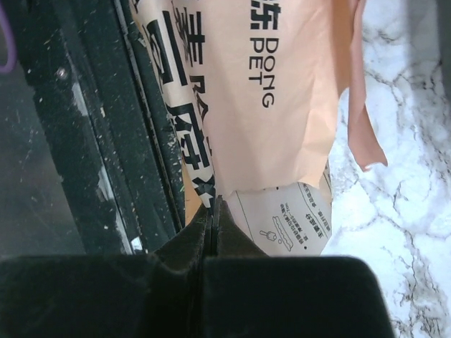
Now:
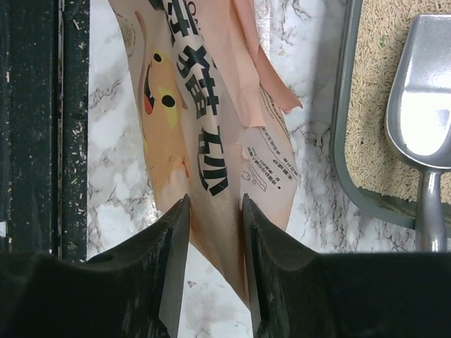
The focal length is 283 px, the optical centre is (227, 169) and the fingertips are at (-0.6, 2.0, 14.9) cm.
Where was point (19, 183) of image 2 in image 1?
[139, 202]
